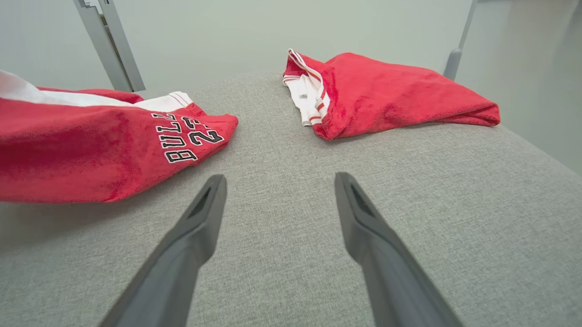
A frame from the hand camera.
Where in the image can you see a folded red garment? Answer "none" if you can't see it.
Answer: 386,92
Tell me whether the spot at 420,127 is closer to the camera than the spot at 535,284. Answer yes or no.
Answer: no
